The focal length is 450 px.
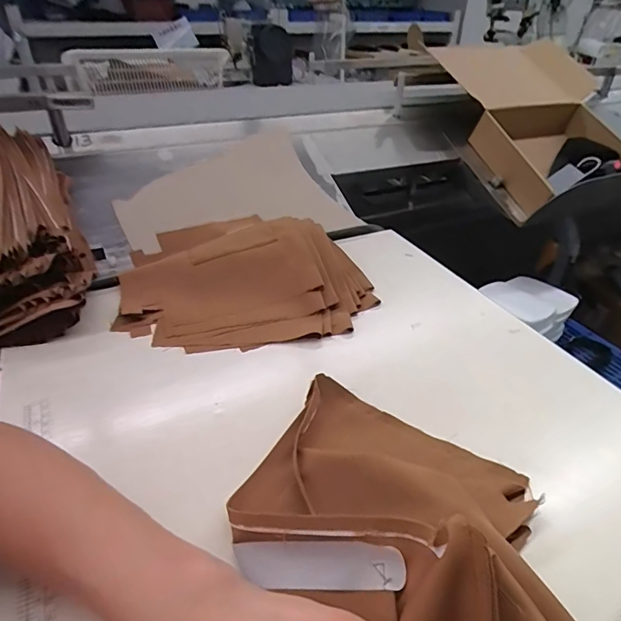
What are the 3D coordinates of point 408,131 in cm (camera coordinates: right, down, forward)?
(25.3, -46.1, 116.1)

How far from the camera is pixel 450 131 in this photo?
3.942 feet

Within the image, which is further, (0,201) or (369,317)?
(0,201)

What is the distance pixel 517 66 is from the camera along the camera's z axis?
4.441ft

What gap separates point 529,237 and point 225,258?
1.493 metres

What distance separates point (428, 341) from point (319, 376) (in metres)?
0.156

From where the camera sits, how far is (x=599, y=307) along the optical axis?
1360 millimetres

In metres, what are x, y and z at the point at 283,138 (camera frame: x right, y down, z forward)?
(-0.058, -0.369, 0.966)

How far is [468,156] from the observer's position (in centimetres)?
113.9

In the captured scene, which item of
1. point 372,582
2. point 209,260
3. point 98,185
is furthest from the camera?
point 98,185

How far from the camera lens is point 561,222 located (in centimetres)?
115.2

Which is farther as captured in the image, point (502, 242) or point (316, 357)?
point (502, 242)

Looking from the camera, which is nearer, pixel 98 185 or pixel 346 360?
pixel 346 360

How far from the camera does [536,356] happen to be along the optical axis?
0.496 meters

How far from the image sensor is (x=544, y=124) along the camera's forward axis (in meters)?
1.202

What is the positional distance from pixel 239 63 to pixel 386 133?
63.05 inches

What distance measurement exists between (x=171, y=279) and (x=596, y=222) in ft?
4.772

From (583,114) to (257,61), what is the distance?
137.7cm

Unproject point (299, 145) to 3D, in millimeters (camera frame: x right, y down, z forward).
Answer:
(-23, -355, 973)

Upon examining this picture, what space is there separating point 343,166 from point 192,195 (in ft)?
1.452

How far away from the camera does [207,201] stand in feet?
2.869

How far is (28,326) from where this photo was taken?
1.515 ft

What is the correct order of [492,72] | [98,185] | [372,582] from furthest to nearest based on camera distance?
[492,72], [98,185], [372,582]
